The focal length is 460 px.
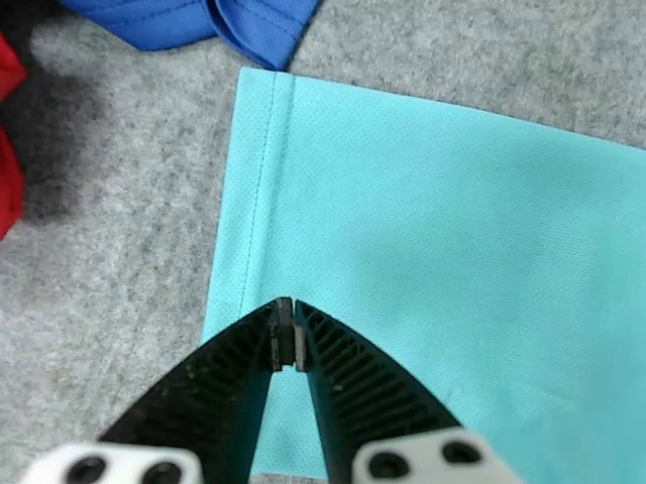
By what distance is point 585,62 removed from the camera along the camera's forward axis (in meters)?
0.185

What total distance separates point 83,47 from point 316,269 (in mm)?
117

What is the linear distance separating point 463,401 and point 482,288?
1.83 inches

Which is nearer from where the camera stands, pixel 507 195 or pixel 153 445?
pixel 153 445

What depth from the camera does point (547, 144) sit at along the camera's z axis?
17.8 centimetres

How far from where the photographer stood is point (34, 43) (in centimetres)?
16.4

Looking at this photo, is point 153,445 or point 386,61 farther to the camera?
point 386,61

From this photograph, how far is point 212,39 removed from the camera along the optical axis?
16.8 cm

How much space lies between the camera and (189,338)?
177 mm

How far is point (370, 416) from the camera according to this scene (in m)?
0.086

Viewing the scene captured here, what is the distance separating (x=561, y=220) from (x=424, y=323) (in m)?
0.067

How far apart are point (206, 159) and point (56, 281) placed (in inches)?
2.85

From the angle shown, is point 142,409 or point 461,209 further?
point 461,209

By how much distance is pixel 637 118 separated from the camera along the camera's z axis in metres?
0.188

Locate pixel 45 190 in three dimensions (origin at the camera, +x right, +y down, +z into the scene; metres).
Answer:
(-0.097, -0.018, 0.169)

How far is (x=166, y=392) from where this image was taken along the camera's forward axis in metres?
0.092

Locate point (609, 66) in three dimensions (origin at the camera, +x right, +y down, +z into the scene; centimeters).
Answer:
(12.1, -7.0, 18.5)

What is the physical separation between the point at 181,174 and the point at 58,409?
10.3cm

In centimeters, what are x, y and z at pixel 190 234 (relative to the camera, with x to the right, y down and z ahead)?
(-4.5, -0.1, 17.3)

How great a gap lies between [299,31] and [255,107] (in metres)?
0.033

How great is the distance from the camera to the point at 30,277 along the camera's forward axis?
0.563 ft
